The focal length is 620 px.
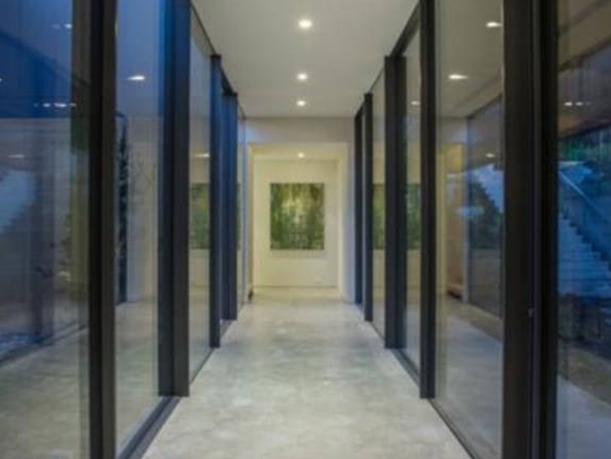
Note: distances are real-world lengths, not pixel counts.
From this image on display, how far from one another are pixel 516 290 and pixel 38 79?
245 centimetres

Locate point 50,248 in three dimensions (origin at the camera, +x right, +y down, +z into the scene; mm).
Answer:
(-1057, 77, 2553)

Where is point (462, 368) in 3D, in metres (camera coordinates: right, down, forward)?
(1.14, 1.02, 4.60)

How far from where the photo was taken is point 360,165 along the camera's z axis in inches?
437

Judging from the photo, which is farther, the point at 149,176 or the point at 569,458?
the point at 149,176

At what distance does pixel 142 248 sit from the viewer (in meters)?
4.36

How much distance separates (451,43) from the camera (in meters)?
4.75

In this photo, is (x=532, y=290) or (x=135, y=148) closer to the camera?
(x=532, y=290)

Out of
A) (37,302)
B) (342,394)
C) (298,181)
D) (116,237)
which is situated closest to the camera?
(37,302)

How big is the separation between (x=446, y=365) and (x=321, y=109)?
6.84m

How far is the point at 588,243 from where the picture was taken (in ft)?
8.61

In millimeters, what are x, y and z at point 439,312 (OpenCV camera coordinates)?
(1100, 678, 5151)

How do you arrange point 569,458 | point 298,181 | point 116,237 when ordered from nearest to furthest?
point 569,458 < point 116,237 < point 298,181

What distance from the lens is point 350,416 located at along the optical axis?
16.0 feet

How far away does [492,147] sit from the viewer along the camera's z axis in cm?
381

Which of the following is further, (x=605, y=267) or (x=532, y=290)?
(x=532, y=290)

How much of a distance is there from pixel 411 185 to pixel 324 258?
916 cm

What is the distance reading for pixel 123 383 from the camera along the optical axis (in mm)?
3957

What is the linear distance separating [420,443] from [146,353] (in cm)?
208

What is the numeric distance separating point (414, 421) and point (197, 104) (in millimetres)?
3755

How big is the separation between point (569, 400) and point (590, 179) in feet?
3.39

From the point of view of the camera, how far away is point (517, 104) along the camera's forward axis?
3.22 meters

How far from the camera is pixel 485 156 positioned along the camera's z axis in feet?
13.0
